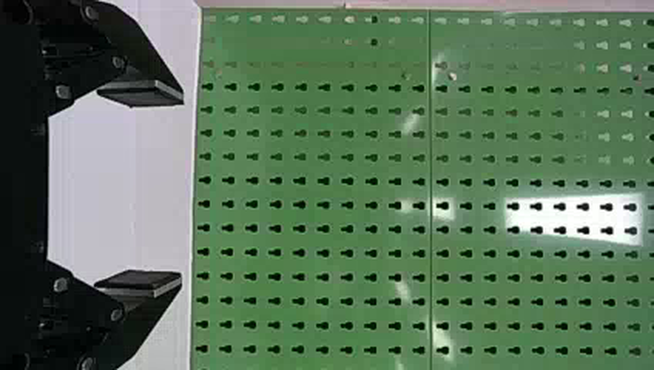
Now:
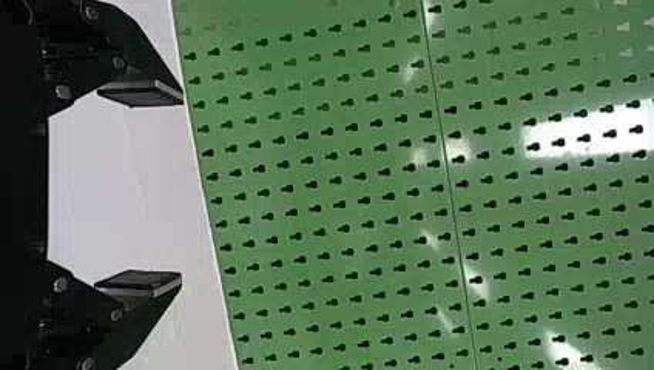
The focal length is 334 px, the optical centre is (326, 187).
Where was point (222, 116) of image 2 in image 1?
[226, 147]
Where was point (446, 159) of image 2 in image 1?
[431, 227]
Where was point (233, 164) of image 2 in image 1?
[227, 195]
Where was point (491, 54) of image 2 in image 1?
[486, 138]
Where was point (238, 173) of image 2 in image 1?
[230, 204]
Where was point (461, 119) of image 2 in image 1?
[451, 192]
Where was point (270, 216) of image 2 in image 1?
[253, 252]
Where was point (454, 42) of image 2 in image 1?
[454, 120]
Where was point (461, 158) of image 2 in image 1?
[446, 228]
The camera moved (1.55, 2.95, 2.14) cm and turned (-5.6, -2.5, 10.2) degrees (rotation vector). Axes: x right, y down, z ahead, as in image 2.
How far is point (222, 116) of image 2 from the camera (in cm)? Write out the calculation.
Same point in image 1: (226, 147)
Lens distortion: small
With the camera's turn undone = (226, 147) rotated by (5.6, 2.5, -10.2) degrees = (232, 132)
Parallax in y = 132 - 116 = 16 px
Pixels from centre = 132 - 187 = -55 px
Depth = (focal length × move down - pixels from centre × move ahead) / parallax = (334 × 2.95 - (-55) × 2.14) / 16 = (985.3 - (-117.7)) / 16 = 1103 / 16 = 68.9 cm
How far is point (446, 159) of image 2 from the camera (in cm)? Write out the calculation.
Same point in image 1: (431, 227)
Lens distortion: small
With the camera's turn undone = (431, 227) rotated by (5.6, 2.5, -10.2) degrees = (449, 174)
Parallax in y = 174 - 159 = 15 px
Pixels from centre = 174 - 187 = -13 px
Depth = (focal length × move down - pixels from centre × move ahead) / parallax = (334 × 2.95 - (-13) × 2.14) / 15 = (985.3 - (-27.82)) / 15 = 1013.12 / 15 = 67.5 cm
